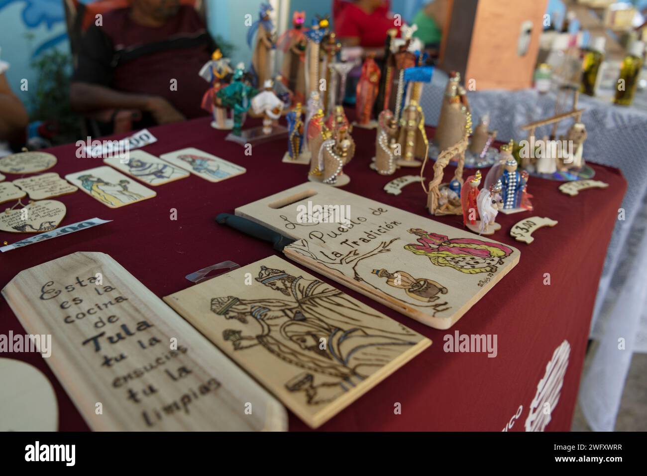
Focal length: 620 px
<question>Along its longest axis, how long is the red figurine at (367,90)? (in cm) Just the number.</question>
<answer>13.5</answer>
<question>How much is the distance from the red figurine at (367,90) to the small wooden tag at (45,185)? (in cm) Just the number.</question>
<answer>59.2</answer>
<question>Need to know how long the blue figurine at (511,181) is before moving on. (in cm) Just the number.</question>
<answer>8.5</answer>
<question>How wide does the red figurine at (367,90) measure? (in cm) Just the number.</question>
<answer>3.8</answer>
